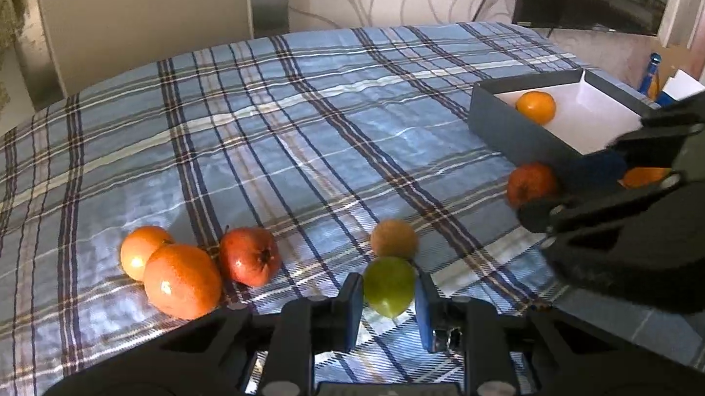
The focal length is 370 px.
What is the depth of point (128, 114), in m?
0.269
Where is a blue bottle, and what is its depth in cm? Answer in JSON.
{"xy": [653, 77], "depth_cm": 102.9}
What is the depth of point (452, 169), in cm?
25.6
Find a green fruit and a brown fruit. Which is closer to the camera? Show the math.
Green fruit: at (389, 292), depth ≈ 15.4 cm
Brown fruit: at (392, 238), depth ≈ 18.7 cm
Comparison: 15.4 < 18.7
Closer to the camera: green fruit
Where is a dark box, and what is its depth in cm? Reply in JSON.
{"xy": [517, 125], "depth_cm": 24.6}
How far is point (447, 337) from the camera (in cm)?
10.5
